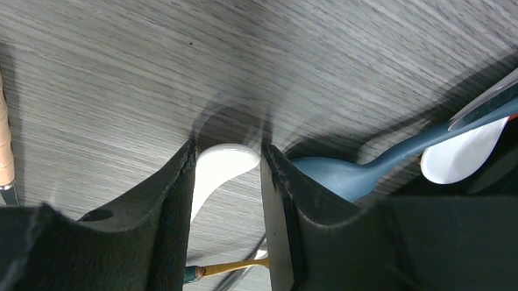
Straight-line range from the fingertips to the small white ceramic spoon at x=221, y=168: 0.011m.
